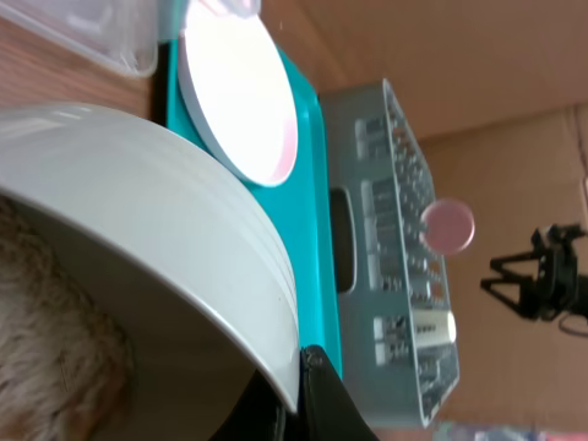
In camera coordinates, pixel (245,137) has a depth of 15.2 inches.
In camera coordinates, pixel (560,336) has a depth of 38.9 inches.
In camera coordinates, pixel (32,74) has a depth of 8.2 inches.
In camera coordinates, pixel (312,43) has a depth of 24.9 inches.
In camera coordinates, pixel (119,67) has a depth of 10.3 inches.
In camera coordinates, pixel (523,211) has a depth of 42.0 inches.
